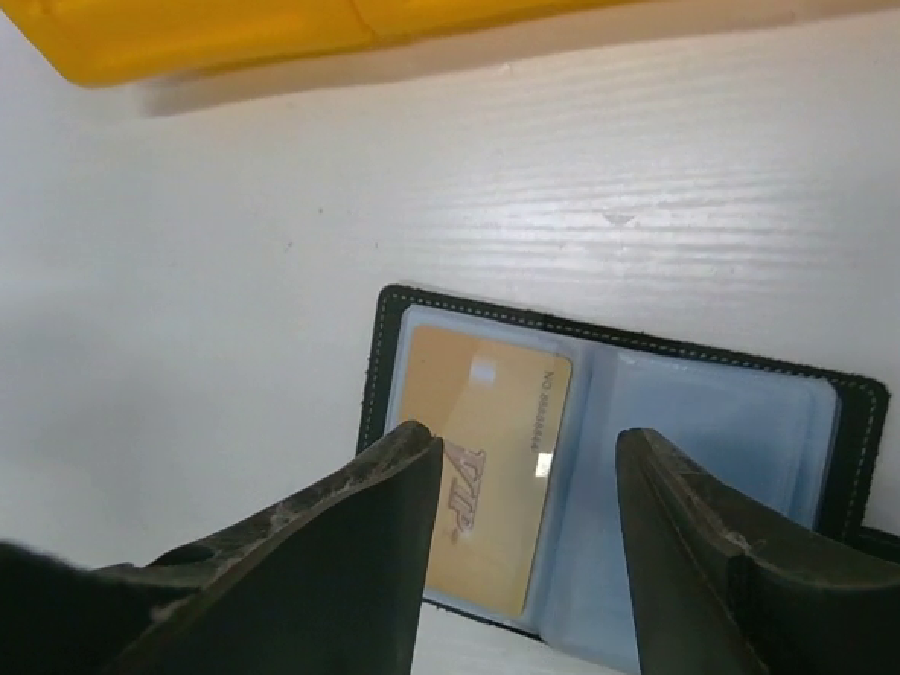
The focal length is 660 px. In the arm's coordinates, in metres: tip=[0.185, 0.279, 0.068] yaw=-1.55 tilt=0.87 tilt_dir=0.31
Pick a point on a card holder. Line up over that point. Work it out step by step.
Card holder: pixel (704, 425)
Going straight down, the gripper lands at: (585, 415)
Gap right in the picture ≈ 0.035 m
Gap up in the picture ≈ -0.002 m
Picture right, in the arm's axes = (cos(yaw), sin(yaw)) = (cos(-1.55), sin(-1.55)) = (0.021, -1.000)
Picture up, in the arm's axes = (-sin(yaw), cos(yaw)) = (1.000, 0.021)
Move = gap right × picture right + gap up × picture up = 0.035 × (0.021, -1.000) + (-0.002) × (1.000, 0.021) = (-0.001, -0.035) m
Target = tip + move = (0.185, 0.279) + (-0.001, -0.035) = (0.184, 0.244) m
Distance to move = √((-0.001)² + (-0.035)²) = 0.035 m
Lined up before the move (within 0.02 m)? 0.035 ≥ 0.02, so no
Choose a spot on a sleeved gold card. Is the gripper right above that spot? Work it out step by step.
Sleeved gold card: pixel (492, 409)
Going straight down, the gripper lands at: (585, 415)
Gap right in the picture ≈ -0.031 m
Gap up in the picture ≈ 0.001 m
Picture right, in the arm's axes = (cos(yaw), sin(yaw)) = (cos(-1.55), sin(-1.55)) = (0.021, -1.000)
Picture up, in the arm's axes = (-sin(yaw), cos(yaw)) = (1.000, 0.021)
Move = gap right × picture right + gap up × picture up = -0.031 × (0.021, -1.000) + 0.001 × (1.000, 0.021) = (0.000, 0.031) m
Target = tip + move = (0.185, 0.279) + (0.000, 0.031) = (0.185, 0.310) m
Distance to move = √(0.000² + 0.031²) = 0.031 m
Lined up (within 0.02 m)? 0.031 ≥ 0.02, so no
